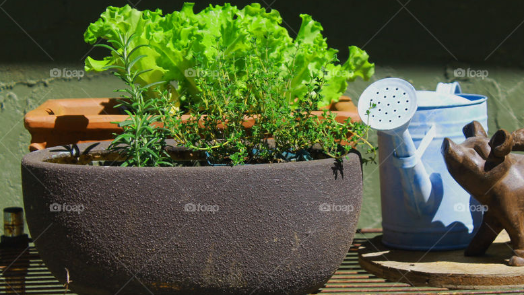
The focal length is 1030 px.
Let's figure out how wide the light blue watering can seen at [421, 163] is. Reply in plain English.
Somewhere near 4.8 inches.
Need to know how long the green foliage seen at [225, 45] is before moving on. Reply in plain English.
I'd say 12.7 inches.
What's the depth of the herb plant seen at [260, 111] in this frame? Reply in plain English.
Estimated at 39.0 inches.
